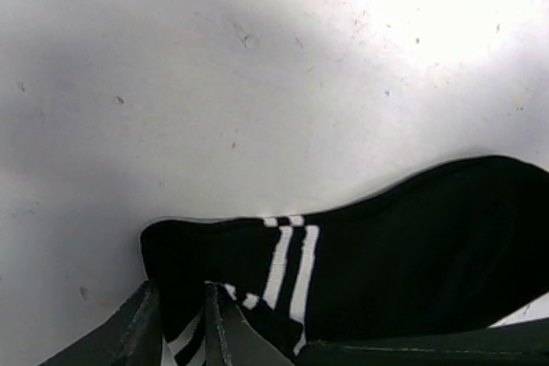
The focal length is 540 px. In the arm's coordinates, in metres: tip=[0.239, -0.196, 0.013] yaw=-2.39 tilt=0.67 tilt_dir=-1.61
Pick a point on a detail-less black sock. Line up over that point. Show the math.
Detail-less black sock: at (443, 253)
Where the gripper would land: (174, 284)
Error right in the picture: about 0.107 m
Error up in the picture: about -0.012 m (measured in the arm's xy plane; from this camera angle, the point appears above the landing spot)
Picture right, in the arm's axes = (cos(yaw), sin(yaw)) = (cos(-2.39), sin(-2.39)) = (-0.731, -0.683)
Picture up, in the arm's axes = (-sin(yaw), cos(yaw)) = (0.683, -0.731)
Move = error right * picture right + error up * picture up = 0.107 * (-0.731, -0.683) + (-0.012) * (0.683, -0.731) = (-0.086, -0.064) m
Target = tip + move = (0.239, -0.196) + (-0.086, -0.064) = (0.153, -0.260) m
Distance to move = sqrt((-0.086)^2 + (-0.064)^2) = 0.107 m
Already lined up (within 0.02 m)? 0.107 >= 0.02, so no
